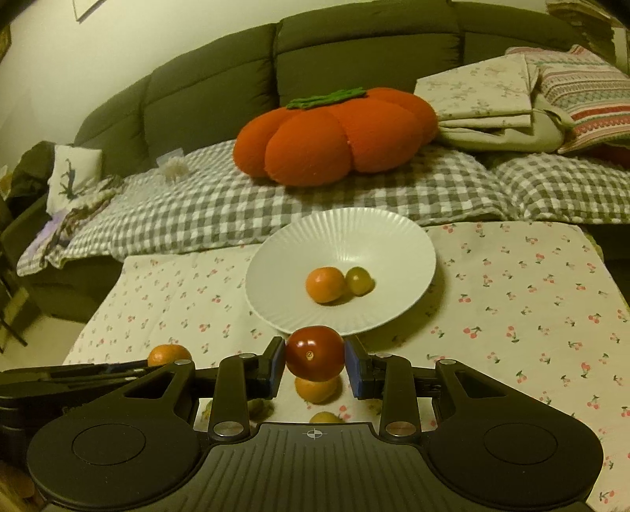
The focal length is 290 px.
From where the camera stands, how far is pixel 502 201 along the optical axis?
34.8cm

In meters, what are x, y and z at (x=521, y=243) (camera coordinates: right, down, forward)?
(0.262, -0.037, 0.308)

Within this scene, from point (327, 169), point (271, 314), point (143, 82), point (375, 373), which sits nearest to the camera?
point (375, 373)

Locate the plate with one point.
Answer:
(354, 232)

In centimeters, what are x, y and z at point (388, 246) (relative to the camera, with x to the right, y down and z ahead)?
(8.6, -3.1, 34.5)

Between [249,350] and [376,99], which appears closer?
[249,350]

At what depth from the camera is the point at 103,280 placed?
0.61 metres

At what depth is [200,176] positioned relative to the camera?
59.9cm

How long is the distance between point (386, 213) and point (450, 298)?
0.453 ft

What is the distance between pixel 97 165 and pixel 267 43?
2.767ft

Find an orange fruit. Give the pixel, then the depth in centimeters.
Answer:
(325,284), 30.2 centimeters

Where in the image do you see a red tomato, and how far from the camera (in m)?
[314,353], 0.135 m

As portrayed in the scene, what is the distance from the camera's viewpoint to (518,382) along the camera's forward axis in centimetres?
19.8

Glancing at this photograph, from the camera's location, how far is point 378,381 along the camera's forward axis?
0.304ft

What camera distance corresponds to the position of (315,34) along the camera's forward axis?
69.2cm

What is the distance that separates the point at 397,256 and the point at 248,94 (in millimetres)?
787

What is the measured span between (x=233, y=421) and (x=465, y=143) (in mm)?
581

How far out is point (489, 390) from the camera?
6.9 cm

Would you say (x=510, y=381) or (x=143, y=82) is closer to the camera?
(x=510, y=381)

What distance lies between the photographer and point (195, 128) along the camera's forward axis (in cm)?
87.4
